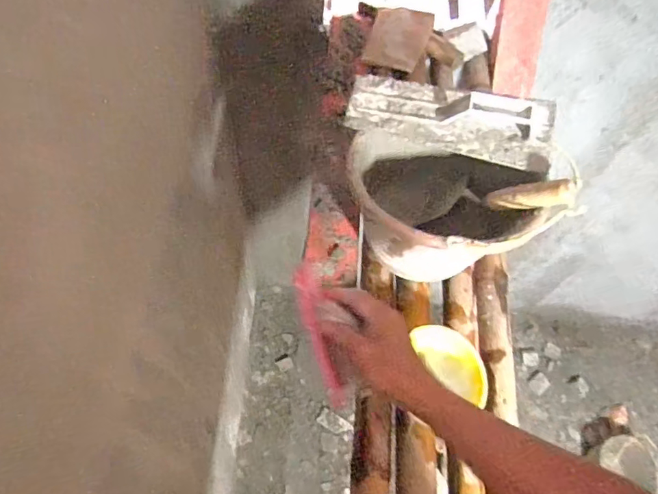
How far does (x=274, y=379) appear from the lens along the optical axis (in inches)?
81.61

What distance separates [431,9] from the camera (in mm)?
1070

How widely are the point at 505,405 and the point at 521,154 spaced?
0.351 metres

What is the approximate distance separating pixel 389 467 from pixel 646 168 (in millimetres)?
1091

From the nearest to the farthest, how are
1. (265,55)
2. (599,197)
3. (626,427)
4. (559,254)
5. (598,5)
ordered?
(598,5)
(265,55)
(599,197)
(559,254)
(626,427)

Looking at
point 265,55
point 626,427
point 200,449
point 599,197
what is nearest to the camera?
point 265,55

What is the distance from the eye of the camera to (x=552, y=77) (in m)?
1.119

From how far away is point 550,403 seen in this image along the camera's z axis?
2102 millimetres

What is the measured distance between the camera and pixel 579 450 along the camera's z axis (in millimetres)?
2078

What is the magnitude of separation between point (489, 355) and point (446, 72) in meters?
0.561

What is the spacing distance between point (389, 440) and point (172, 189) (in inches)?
28.40

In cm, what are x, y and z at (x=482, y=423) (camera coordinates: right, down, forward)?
(13.1, 15.2, 43.9)

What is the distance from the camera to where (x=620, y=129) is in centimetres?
123.2

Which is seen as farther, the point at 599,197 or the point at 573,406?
the point at 573,406

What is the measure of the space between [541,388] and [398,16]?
1.700m

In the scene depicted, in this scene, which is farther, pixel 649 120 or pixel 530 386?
pixel 530 386

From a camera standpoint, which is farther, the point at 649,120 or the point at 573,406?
the point at 573,406

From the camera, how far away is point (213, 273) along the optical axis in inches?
51.21

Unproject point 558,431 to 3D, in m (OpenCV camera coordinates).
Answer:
(0.924, 0.749, 2.067)

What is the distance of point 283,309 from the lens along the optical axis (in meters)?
2.118

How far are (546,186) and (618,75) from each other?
0.614 meters

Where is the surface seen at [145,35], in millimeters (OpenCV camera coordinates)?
(-360, -413, 994)

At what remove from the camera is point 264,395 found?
80.68 inches
